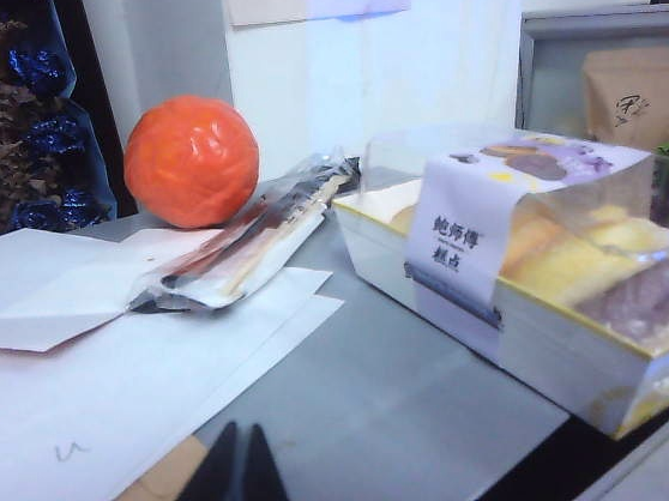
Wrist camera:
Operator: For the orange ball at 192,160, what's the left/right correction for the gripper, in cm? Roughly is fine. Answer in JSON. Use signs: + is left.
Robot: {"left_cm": 5}
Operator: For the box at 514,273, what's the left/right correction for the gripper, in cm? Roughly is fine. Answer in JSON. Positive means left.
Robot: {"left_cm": -7}
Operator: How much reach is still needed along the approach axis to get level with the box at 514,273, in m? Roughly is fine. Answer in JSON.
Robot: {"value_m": 0.07}
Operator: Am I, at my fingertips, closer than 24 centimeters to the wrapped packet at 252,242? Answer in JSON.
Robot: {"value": true}
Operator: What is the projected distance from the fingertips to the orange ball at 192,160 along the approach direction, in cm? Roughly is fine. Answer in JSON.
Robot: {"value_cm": 20}
